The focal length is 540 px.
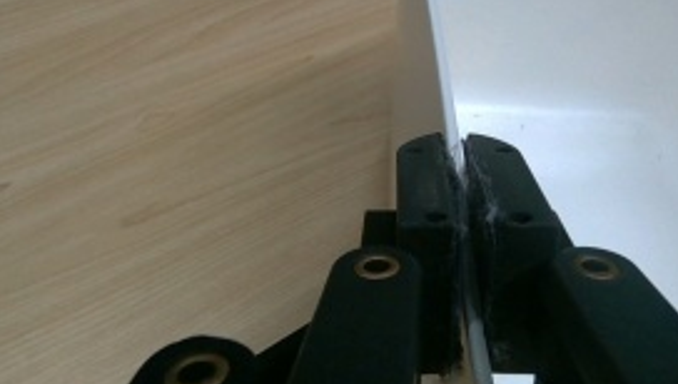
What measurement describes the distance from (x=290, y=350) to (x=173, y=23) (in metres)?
0.34

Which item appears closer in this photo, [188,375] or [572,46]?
[188,375]

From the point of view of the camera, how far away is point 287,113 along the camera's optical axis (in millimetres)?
312

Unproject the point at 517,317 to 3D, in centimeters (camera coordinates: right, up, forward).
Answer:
(2.7, -1.9, 8.0)

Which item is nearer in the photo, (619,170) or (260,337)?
(260,337)

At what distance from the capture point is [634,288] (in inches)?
2.60

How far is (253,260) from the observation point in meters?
0.25

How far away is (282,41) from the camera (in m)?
0.35

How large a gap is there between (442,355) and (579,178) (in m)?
0.22

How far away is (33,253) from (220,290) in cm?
8.6

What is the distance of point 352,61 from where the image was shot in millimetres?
342

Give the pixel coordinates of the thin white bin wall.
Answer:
(424,16)

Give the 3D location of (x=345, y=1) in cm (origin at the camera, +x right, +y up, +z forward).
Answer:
(0.5, 13.8, 38.6)

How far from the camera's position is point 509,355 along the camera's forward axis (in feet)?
0.27

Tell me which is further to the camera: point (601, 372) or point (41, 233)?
point (41, 233)

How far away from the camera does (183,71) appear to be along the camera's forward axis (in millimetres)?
335

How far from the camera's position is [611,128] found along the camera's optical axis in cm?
28.8

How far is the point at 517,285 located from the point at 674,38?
0.25 meters
